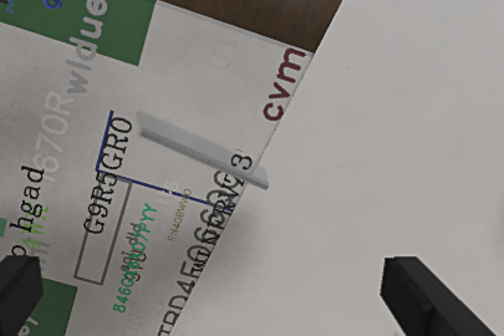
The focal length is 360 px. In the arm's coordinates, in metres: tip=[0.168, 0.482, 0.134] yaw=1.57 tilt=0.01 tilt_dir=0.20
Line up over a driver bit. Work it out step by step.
Driver bit: at (204, 160)
Going straight down, the gripper lands at: (211, 168)
Error right in the image ≈ -0.003 m
Error up in the image ≈ 0.006 m
Image right, in the arm's axes = (cos(yaw), sin(yaw)) = (cos(1.57), sin(1.57)) = (0.001, 1.000)
Image up, in the arm's axes = (-sin(yaw), cos(yaw)) = (-1.000, 0.001)
Move = error right * image right + error up * image up = -0.003 * (0.001, 1.000) + 0.006 * (-1.000, 0.001) = (-0.006, -0.003) m
New position = tip + move = (0.168, 0.482) + (-0.006, -0.003) = (0.162, 0.479) m
Distance to move = sqrt((-0.006)^2 + (-0.003)^2) = 0.007 m
Lined up before moving (within 0.02 m)? 0.007 < 0.02, so yes
